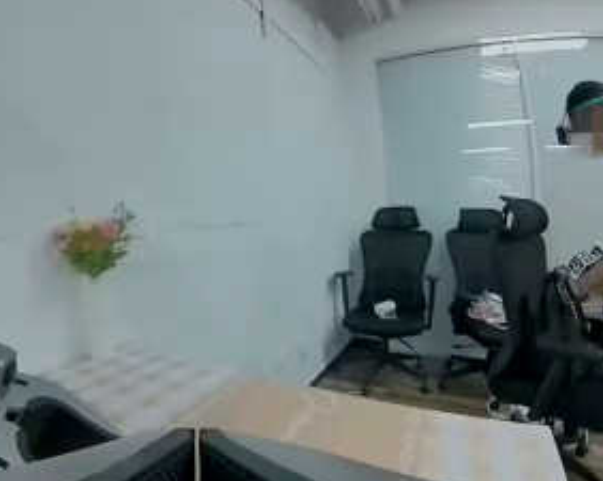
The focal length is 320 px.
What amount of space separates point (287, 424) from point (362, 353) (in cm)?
219.7

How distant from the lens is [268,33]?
1529 millimetres

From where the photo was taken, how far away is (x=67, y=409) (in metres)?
0.178

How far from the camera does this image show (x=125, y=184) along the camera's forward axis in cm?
77.1

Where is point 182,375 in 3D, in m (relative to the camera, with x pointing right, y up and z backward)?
(-0.234, -0.279, -0.595)

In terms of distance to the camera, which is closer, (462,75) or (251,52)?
(251,52)

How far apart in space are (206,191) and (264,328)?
689mm

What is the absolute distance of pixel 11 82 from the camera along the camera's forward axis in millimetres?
482

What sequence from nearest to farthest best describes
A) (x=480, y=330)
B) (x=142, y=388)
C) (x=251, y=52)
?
(x=142, y=388)
(x=251, y=52)
(x=480, y=330)

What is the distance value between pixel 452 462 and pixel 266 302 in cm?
114.5

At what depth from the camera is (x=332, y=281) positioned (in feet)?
7.409

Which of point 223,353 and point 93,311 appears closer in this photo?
point 93,311

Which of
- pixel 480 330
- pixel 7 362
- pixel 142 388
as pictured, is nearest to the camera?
pixel 7 362

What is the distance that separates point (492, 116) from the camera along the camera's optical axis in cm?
229.5

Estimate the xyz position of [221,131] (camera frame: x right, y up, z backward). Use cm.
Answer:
(-28.6, 41.5, -116.4)

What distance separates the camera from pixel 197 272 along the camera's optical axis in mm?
1034

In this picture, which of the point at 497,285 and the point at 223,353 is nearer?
the point at 223,353

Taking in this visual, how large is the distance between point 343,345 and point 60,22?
2568mm

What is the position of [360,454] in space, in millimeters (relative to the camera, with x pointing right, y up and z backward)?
(91, -278, -388)

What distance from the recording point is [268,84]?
1509 millimetres

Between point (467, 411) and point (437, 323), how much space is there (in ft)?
2.693

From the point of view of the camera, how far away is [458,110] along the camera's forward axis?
238.6cm

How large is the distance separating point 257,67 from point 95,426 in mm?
1563
